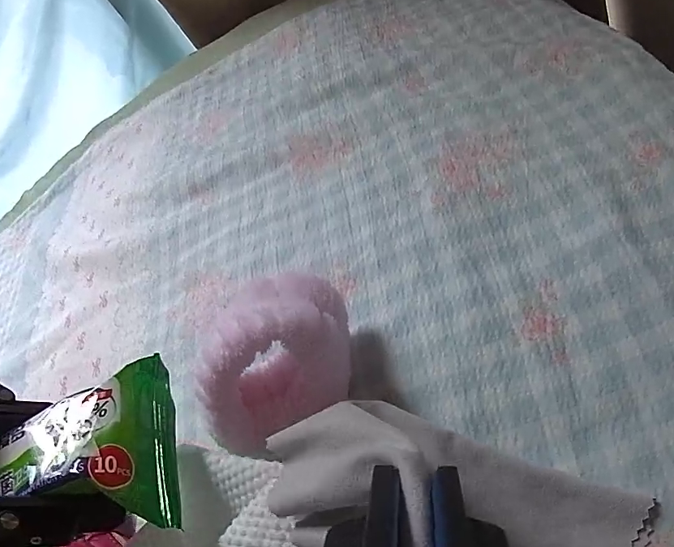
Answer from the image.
The distance between the lens and the grey cleaning cloth located at 524,501 is 14 cm.
The nearer to the camera, of pixel 49,361 and pixel 451,131, is pixel 451,131.
Pixel 115,69 appears at a camera distance of 85 cm.
Weighing pixel 257,381 against pixel 30,293 for camera distance, the nearer is pixel 257,381.
The scene depth at pixel 623,386 is 16 cm.
The scene depth at pixel 576,129 is 23 cm.
distance from pixel 49,361 to the grey cleaning cloth located at 524,501 is roughly 39 cm
